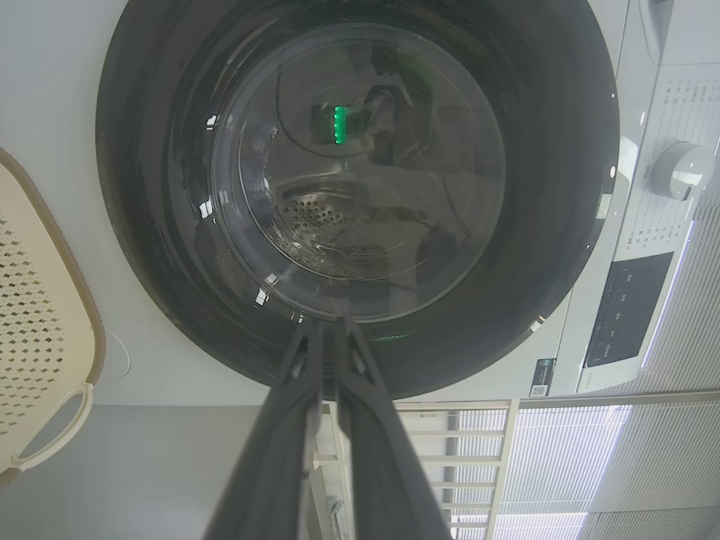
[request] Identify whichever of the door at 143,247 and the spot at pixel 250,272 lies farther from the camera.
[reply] The spot at pixel 250,272.
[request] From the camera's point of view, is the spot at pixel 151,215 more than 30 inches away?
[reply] No.
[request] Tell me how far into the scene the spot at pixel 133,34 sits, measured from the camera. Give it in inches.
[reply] 13.4 inches.
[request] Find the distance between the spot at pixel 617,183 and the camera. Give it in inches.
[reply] 16.5 inches.
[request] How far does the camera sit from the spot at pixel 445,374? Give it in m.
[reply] 0.439 metres.
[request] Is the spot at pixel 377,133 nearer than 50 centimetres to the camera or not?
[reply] Yes.
